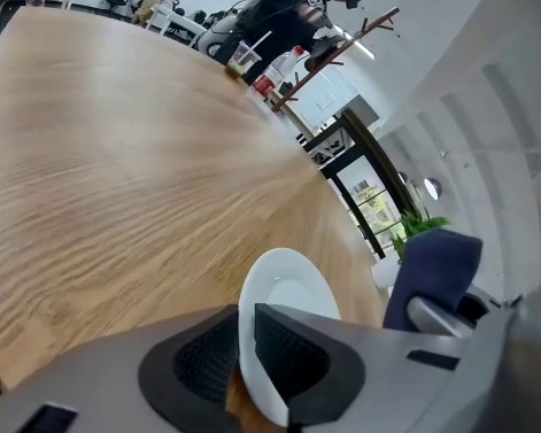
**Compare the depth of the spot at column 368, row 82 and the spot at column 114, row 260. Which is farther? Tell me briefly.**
The spot at column 368, row 82, by depth.

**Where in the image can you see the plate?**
column 292, row 275

